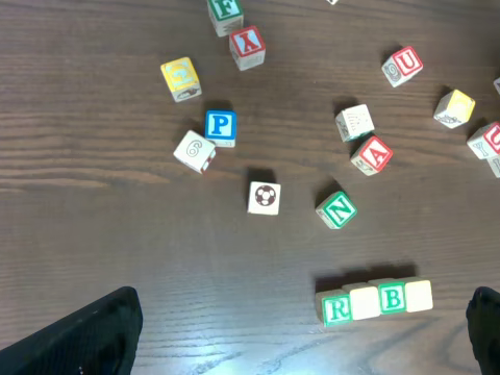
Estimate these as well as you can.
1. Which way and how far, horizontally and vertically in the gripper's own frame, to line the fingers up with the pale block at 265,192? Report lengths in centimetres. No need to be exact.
Left 4 cm, then down 8 cm
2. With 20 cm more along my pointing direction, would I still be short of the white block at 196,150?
Yes
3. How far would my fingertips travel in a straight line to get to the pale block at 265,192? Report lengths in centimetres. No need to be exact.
25 cm
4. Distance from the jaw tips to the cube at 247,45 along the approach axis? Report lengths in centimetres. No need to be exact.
32 cm
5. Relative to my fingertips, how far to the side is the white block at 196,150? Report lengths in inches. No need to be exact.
Left 4 in
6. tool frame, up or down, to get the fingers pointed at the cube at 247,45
Up
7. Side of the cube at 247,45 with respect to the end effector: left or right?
Left
